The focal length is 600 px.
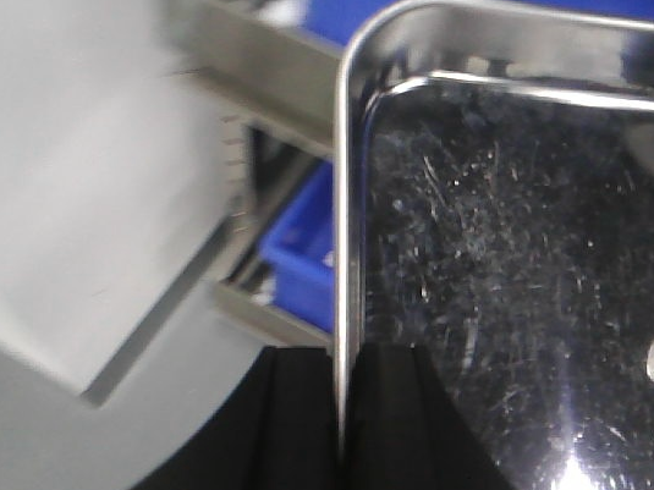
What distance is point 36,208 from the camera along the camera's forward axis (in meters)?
0.699

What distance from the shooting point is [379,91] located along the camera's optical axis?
0.179m

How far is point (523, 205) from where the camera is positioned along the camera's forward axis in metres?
0.155

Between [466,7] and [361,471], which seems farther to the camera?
[466,7]

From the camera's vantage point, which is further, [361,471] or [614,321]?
[614,321]

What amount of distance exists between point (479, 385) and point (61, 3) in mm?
577

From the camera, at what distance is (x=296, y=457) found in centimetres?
8.5

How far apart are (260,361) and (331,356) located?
0.043ft

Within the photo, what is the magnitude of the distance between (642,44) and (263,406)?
6.02 inches

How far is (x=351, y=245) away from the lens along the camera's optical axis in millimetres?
138

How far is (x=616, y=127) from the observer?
17.0cm

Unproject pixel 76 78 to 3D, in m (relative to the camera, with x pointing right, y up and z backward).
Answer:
(-0.260, 0.173, -0.623)

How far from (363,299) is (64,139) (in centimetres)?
62.1

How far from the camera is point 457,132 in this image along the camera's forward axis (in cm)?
16.4

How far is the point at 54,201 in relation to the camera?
71.6 cm

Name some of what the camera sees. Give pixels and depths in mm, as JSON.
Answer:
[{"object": "silver tray", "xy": [543, 247], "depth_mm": 152}]

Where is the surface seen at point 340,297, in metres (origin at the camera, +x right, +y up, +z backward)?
(0.003, -0.011, -0.125)

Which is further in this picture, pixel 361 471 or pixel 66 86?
pixel 66 86
